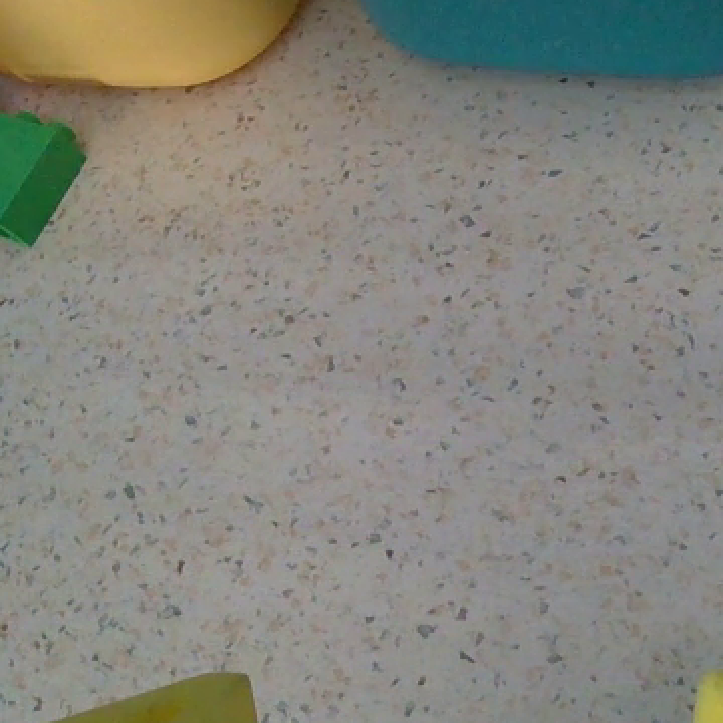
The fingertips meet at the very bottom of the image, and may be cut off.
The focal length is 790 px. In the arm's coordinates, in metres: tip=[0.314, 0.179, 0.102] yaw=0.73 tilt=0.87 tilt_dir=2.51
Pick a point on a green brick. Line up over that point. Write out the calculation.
Green brick: at (13, 175)
Spot straight below the gripper: (570, 721)
Gap right in the image ≈ -0.172 m
Gap up in the image ≈ 0.170 m
Image right, in the arm's axes = (cos(yaw), sin(yaw)) = (cos(0.73), sin(0.73)) = (0.745, 0.667)
Image up, in the arm's axes = (-sin(yaw), cos(yaw)) = (-0.667, 0.745)
Move = gap right * image right + gap up * image up = -0.172 * (0.745, 0.667) + 0.170 * (-0.667, 0.745) = (-0.242, 0.012) m
Goal = tip + move = (0.314, 0.179) + (-0.242, 0.012) = (0.072, 0.191) m
Distance to move = sqrt((-0.242)^2 + 0.012^2) = 0.242 m
Lined up to begin with (within 0.02 m)? 0.242 >= 0.02, so no
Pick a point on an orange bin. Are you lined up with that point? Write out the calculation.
Orange bin: at (97, 3)
Spot straight below the gripper: (570, 721)
Gap right in the image ≈ -0.116 m
Gap up in the image ≈ 0.191 m
Image right, in the arm's axes = (cos(yaw), sin(yaw)) = (cos(0.73), sin(0.73)) = (0.745, 0.667)
Image up, in the arm's axes = (-sin(yaw), cos(yaw)) = (-0.667, 0.745)
Move = gap right * image right + gap up * image up = -0.116 * (0.745, 0.667) + 0.191 * (-0.667, 0.745) = (-0.214, 0.065) m
Goal = tip + move = (0.314, 0.179) + (-0.214, 0.065) = (0.100, 0.244) m
Distance to move = sqrt((-0.214)^2 + 0.065^2) = 0.224 m
Lined up (within 0.02 m)? 0.224 >= 0.02, so no
